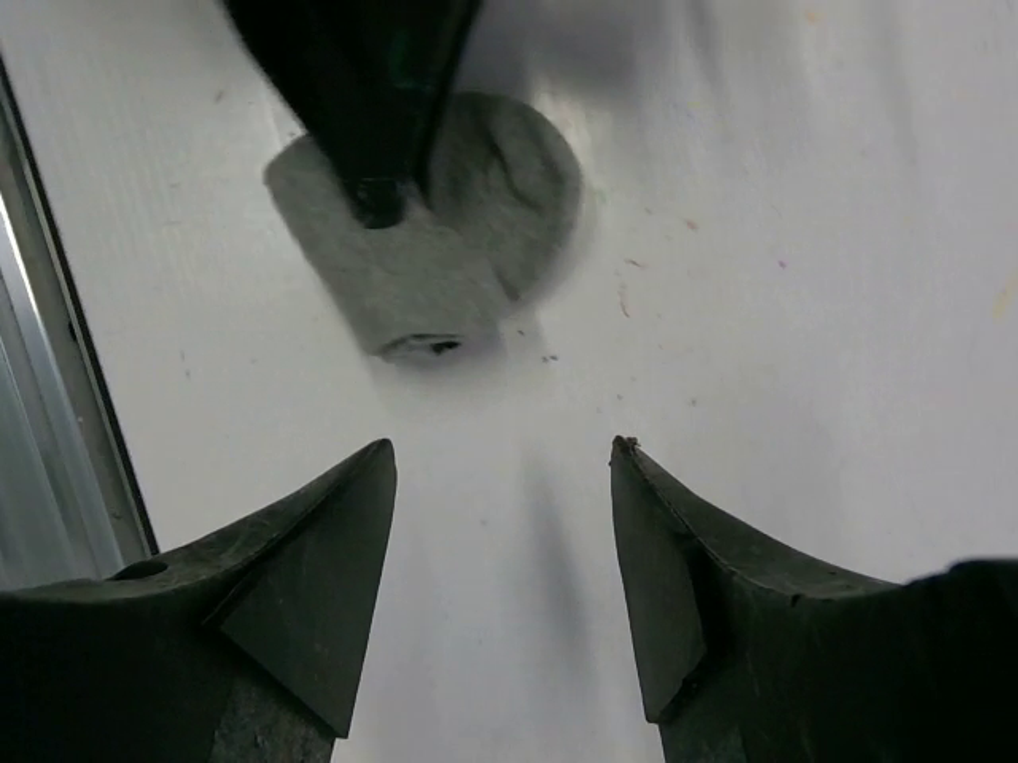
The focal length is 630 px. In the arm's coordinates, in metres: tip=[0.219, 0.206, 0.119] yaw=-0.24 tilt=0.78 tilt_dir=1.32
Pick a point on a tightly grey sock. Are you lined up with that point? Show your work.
Tightly grey sock: at (425, 285)
Going straight down, the gripper lands at: (507, 398)
Gap right in the picture ≈ -0.027 m
Gap up in the picture ≈ 0.044 m
Picture right, in the arm's axes = (cos(yaw), sin(yaw)) = (cos(-0.24), sin(-0.24)) = (0.971, -0.238)
Picture up, in the arm's axes = (-sin(yaw), cos(yaw)) = (0.238, 0.971)
Move = gap right × picture right + gap up × picture up = -0.027 × (0.971, -0.238) + 0.044 × (0.238, 0.971) = (-0.016, 0.049) m
Goal = tip + move = (0.219, 0.206) + (-0.016, 0.049) = (0.203, 0.255) m
Distance to move = √((-0.016)² + 0.049²) = 0.052 m
Lined up (within 0.02 m)? 0.052 ≥ 0.02, so no
